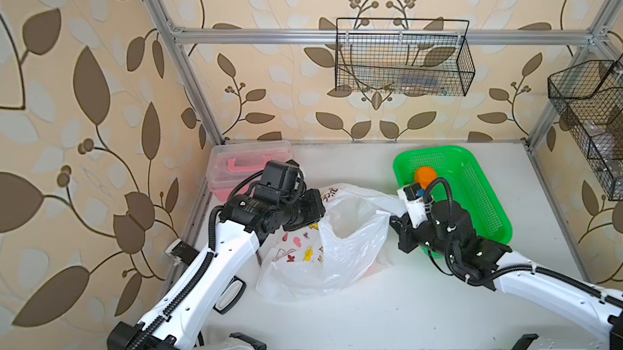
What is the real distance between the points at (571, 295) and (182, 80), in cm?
112.9
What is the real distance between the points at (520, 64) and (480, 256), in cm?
71.4
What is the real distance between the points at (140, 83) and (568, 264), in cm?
127.2
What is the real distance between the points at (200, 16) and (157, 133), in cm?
35.1
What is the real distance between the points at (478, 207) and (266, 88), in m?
0.784
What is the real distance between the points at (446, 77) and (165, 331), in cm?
88.2
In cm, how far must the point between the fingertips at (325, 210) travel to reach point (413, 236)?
21.7
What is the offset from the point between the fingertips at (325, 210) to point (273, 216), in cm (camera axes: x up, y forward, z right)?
1.6, -24.1, -6.5
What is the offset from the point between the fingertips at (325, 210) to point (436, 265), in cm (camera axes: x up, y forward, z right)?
-11.1, -7.3, 24.6
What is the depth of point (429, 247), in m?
0.679
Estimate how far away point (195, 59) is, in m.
1.022
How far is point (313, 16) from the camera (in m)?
0.917
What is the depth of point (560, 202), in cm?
111.7
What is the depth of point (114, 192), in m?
0.740
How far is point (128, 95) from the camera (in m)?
0.799
